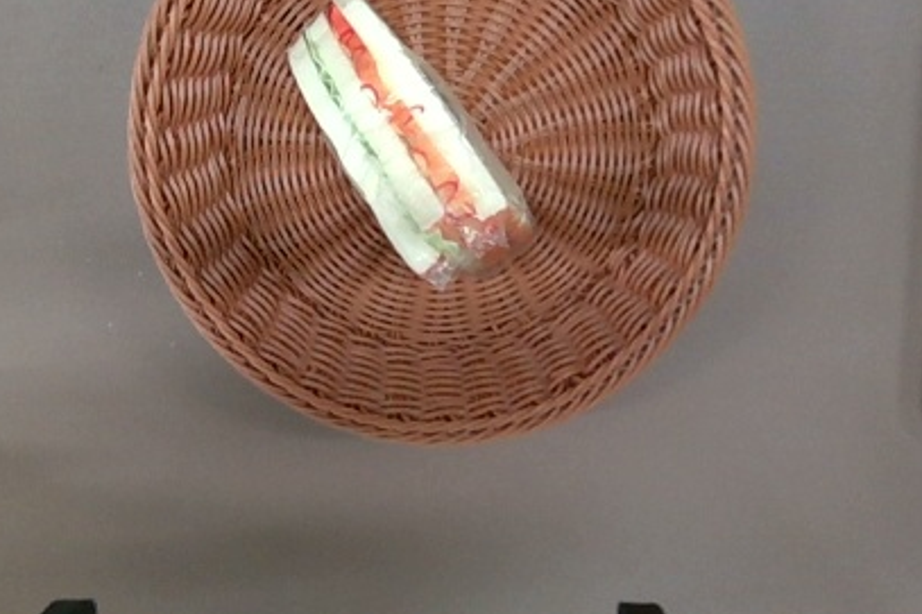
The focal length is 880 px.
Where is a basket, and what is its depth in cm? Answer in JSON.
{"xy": [245, 302], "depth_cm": 45.5}
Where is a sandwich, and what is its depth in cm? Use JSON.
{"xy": [404, 143], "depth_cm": 36.3}
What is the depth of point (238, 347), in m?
0.443
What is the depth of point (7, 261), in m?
0.484
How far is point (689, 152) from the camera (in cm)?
42.9
